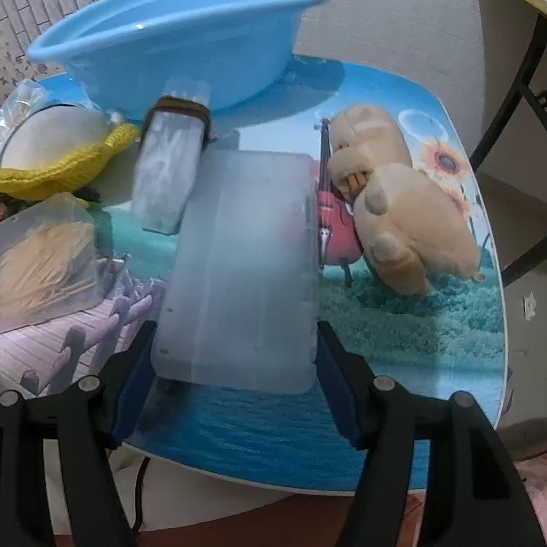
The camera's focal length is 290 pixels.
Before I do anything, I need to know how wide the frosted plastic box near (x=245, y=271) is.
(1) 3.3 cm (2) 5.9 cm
(2)
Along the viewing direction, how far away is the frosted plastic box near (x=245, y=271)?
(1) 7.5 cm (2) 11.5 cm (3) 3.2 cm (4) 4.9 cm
(2)
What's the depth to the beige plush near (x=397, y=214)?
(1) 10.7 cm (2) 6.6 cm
(1)
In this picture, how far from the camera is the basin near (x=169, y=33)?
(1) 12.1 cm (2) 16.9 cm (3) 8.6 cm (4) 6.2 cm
(1)
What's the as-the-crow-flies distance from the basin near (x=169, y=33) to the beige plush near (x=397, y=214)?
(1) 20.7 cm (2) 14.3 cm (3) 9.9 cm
(2)
